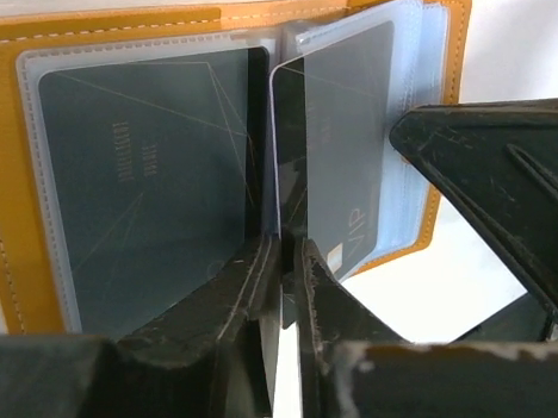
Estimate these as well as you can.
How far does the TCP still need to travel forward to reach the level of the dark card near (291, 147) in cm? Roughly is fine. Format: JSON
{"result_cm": 2}
